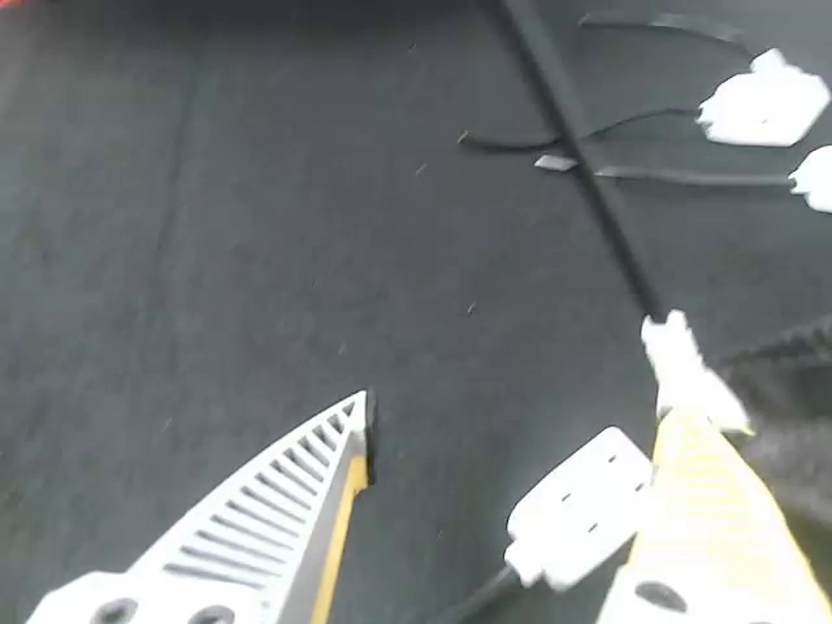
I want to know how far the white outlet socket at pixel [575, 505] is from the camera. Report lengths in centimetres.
~20.7 centimetres
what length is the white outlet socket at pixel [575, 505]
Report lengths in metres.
~0.063 metres
